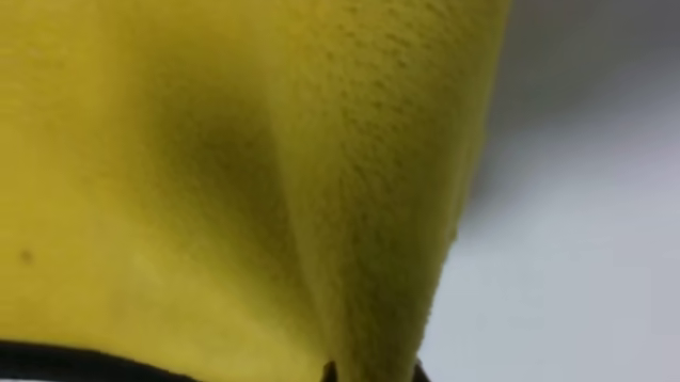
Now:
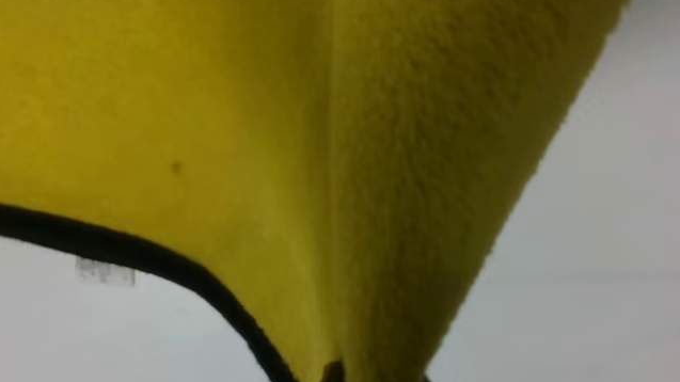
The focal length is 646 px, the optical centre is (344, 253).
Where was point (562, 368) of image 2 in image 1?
out of view
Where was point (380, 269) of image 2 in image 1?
moved
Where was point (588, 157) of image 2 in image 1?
out of view
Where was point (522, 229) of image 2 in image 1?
out of view
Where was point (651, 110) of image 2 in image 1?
out of view
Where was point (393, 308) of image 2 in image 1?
moved
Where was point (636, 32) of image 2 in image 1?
out of view
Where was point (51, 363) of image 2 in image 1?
out of view
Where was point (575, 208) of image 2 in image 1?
out of view
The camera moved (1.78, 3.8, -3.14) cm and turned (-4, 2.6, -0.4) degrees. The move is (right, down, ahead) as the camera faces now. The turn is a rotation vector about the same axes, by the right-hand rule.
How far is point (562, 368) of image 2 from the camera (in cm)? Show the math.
Match in image 1: out of view, so can't triangulate
Depth ~ 25.8 cm
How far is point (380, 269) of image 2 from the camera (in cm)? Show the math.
Match in image 1: it moved, so can't triangulate
Depth ~ 10.4 cm
